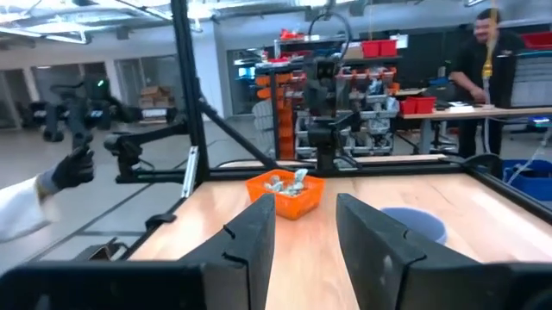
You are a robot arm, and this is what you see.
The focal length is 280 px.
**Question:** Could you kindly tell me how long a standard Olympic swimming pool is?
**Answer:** 50 metres

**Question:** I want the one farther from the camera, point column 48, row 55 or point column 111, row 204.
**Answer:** Point column 48, row 55

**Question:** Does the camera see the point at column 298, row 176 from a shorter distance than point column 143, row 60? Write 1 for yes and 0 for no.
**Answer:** 1

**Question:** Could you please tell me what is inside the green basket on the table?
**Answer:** The basket on the table is orange rather than green, and it holds some small pale items.

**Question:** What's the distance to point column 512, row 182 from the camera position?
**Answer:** About 2.24 m

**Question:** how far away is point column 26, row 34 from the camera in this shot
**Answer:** About 4.66 m

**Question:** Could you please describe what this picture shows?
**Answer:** A dark two-fingered gripper reaches over a light wooden table holding an orange basket of small pale items and a pale round bowl, with robot arms, shelves and a person in dark clothes in a workshop behind.

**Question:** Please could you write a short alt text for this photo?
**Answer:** A gripper's view of a wooden table with an orange basket and a pale bowl in a robotics workspace.

